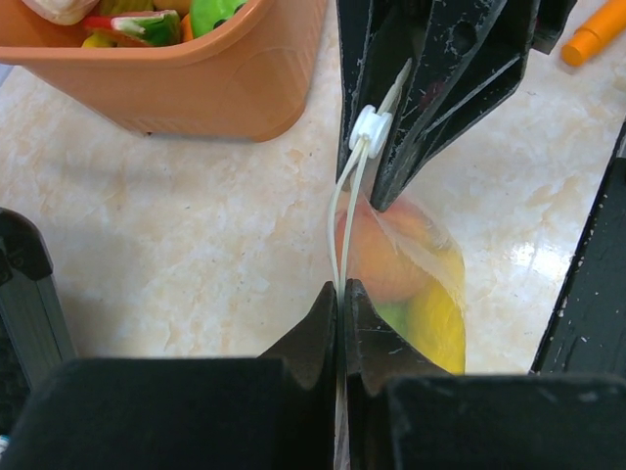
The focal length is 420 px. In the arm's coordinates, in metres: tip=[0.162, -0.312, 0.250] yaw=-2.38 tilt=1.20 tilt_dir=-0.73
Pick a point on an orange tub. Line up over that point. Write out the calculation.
Orange tub: pixel (217, 85)
Spot straight below the gripper: (398, 340)
Error right in the image ≈ -0.123 m
Error up in the image ≈ 0.187 m
Image right, in the arm's axes = (cos(yaw), sin(yaw)) = (cos(-2.38), sin(-2.38)) = (-0.724, -0.690)
Image up, in the arm's axes = (-sin(yaw), cos(yaw)) = (0.690, -0.724)
Move = error right · image right + error up · image up = -0.123 · (-0.724, -0.690) + 0.187 · (0.690, -0.724) = (0.218, -0.051) m
Goal = tip + move = (0.162, -0.312) + (0.218, -0.051) = (0.380, -0.363) m
Length of the move = √(0.218² + (-0.051)²) = 0.224 m
Lined up before the move (within 0.02 m)? 0.224 ≥ 0.02, so no
